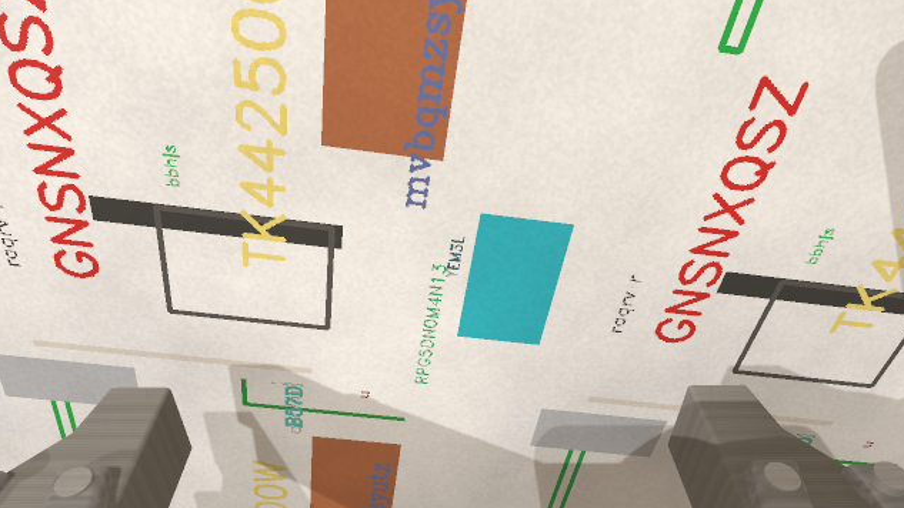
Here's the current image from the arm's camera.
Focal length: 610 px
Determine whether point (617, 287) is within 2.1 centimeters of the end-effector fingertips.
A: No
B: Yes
A: No
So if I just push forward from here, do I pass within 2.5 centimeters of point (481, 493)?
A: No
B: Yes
A: No
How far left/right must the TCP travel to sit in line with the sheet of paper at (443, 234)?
0.2 centimeters right.
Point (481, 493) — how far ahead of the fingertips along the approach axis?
1.1 centimeters.
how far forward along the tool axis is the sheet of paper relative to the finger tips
1.4 centimeters.
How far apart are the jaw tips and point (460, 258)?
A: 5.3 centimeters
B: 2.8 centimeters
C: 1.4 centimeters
B: 2.8 centimeters
